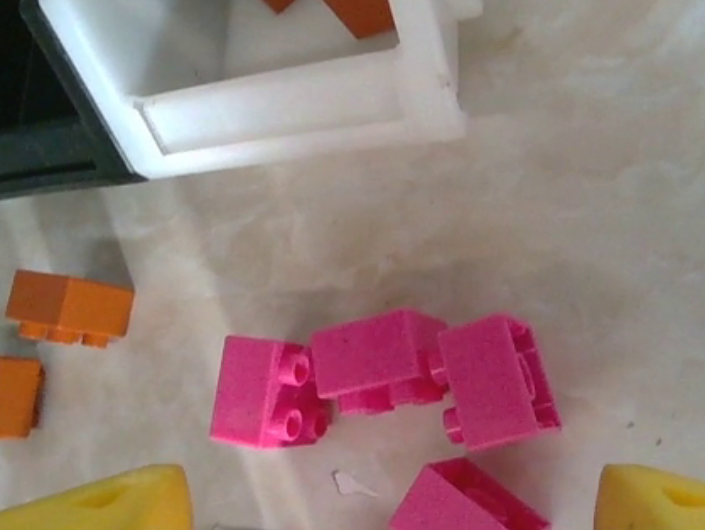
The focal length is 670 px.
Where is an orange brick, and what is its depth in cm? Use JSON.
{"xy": [54, 308], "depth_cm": 23.8}
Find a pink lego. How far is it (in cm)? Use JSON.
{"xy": [459, 524], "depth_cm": 16.3}
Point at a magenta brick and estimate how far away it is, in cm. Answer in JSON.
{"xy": [488, 363], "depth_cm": 16.9}
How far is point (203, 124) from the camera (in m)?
0.216
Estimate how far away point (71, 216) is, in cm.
29.2
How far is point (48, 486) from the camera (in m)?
0.263
